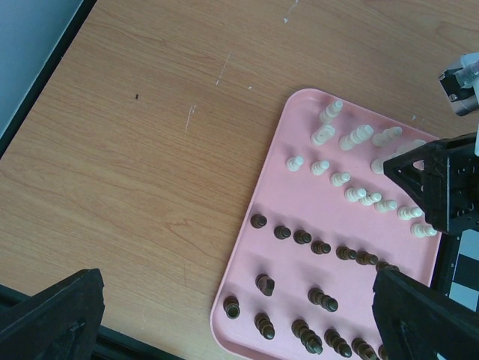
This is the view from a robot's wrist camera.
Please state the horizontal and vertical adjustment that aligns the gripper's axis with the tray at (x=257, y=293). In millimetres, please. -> It needs 21 mm right and 170 mm down.
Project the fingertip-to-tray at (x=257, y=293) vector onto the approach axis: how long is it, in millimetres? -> Roughly 163 mm.
